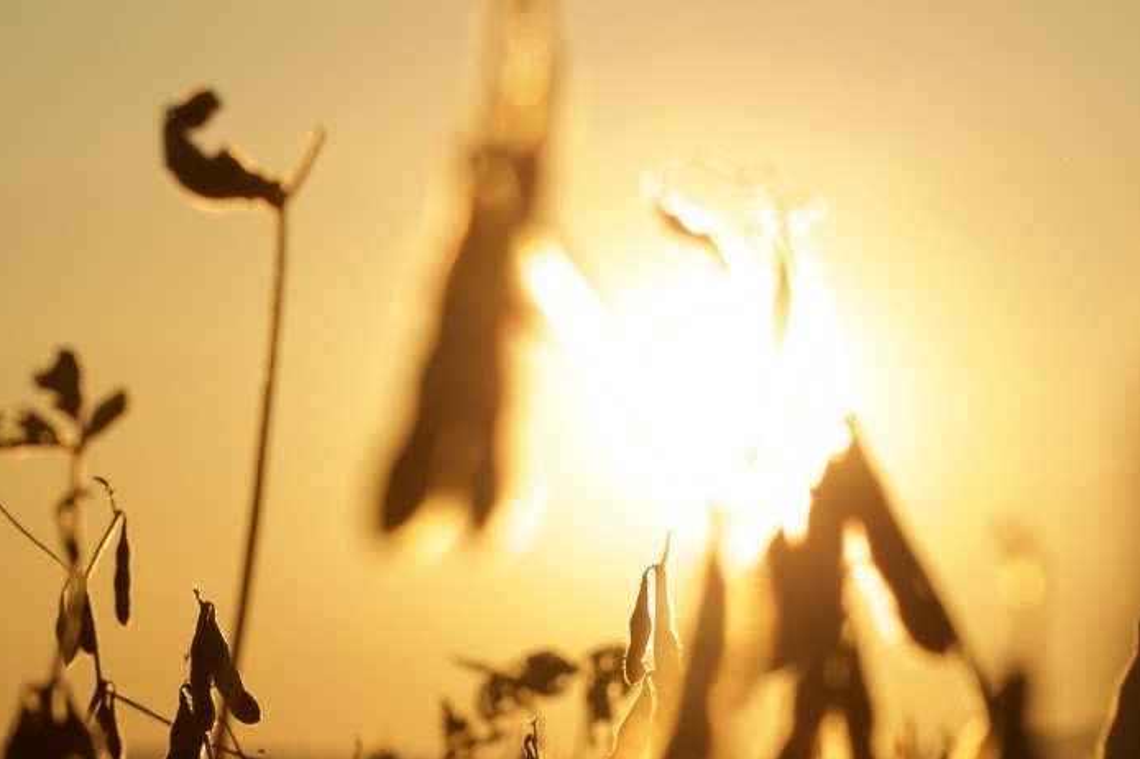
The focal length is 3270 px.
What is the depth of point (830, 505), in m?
0.634
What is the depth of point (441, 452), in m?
0.547
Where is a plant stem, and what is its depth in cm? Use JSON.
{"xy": [266, 401], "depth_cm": 80.8}
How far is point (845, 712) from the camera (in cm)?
63.5
